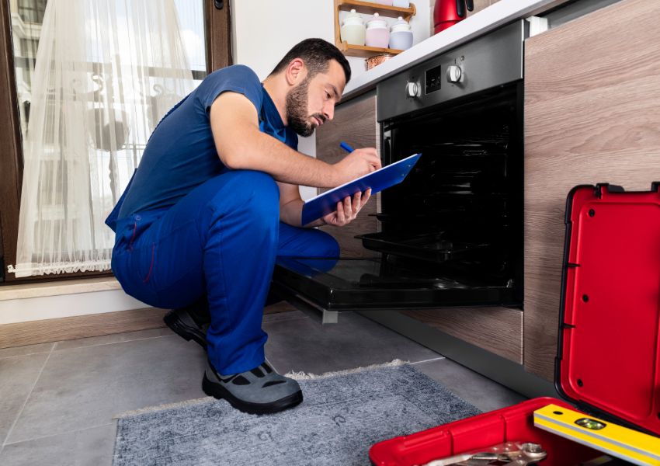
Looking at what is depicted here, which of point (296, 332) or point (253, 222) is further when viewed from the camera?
point (296, 332)

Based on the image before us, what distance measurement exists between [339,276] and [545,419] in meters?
0.52

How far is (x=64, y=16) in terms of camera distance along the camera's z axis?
6.07 ft

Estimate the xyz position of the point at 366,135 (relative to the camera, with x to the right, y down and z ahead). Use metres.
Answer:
(0.13, -0.35, 1.73)

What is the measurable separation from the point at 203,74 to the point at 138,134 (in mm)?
404

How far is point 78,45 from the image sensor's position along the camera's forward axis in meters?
1.87

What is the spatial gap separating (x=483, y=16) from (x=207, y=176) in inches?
31.9

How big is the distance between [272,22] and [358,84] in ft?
2.12

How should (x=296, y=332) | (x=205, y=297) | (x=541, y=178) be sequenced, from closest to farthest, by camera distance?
(x=541, y=178)
(x=205, y=297)
(x=296, y=332)

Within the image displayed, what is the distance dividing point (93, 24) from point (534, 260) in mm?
1844

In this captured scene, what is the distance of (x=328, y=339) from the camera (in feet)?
5.58

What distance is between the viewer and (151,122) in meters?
2.01

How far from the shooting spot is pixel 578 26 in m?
0.92

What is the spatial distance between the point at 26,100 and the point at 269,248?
1.45 metres

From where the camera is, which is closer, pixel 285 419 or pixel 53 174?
pixel 285 419

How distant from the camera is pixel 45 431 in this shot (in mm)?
1088

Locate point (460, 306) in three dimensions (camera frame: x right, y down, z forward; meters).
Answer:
(0.29, 0.16, 1.06)

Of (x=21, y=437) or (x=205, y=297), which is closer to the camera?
(x=21, y=437)

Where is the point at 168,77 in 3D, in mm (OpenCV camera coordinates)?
(-678, -656, 2016)

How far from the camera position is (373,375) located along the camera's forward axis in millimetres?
1326

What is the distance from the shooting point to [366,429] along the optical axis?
102 centimetres

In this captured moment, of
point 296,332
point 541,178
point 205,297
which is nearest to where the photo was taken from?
point 541,178

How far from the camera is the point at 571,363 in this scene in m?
0.88
